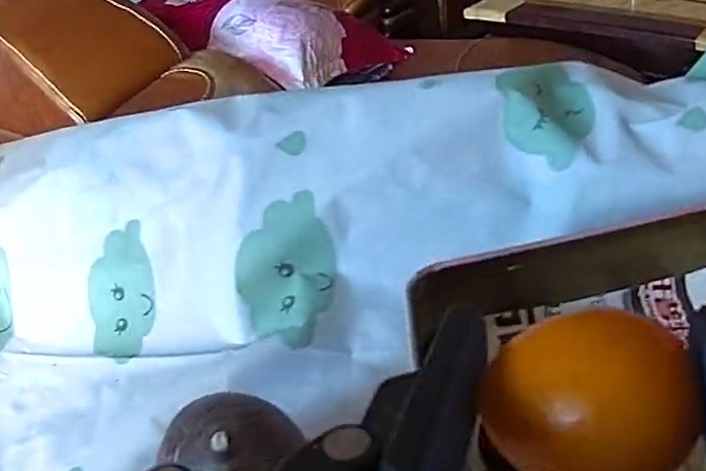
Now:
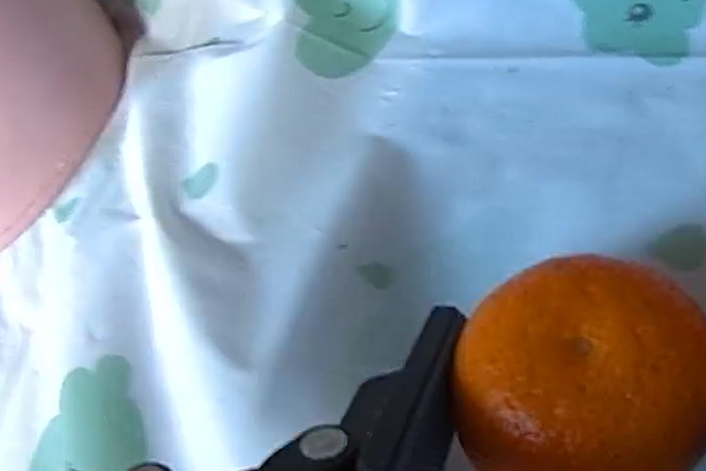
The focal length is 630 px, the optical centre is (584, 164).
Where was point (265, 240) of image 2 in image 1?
out of view
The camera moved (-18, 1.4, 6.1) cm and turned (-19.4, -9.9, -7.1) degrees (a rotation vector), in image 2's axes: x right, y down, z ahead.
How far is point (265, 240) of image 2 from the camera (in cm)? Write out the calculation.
Match in image 1: out of view, so can't triangulate
Estimated depth ≈ 14.2 cm
